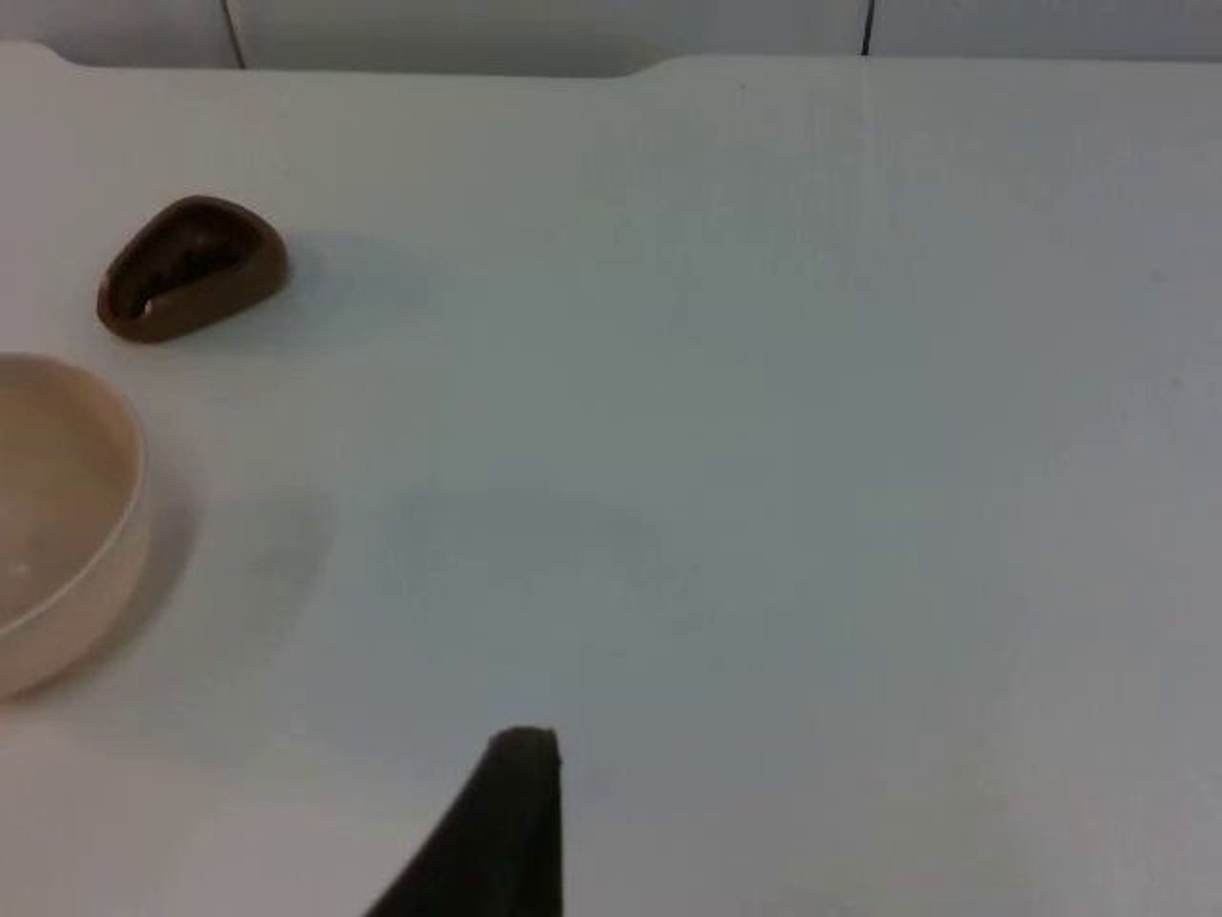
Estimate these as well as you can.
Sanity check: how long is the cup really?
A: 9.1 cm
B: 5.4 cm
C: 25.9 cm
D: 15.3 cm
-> A
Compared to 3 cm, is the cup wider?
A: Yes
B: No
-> A
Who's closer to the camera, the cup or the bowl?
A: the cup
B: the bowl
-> B
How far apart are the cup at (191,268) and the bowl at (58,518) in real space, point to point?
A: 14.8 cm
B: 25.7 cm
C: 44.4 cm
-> A
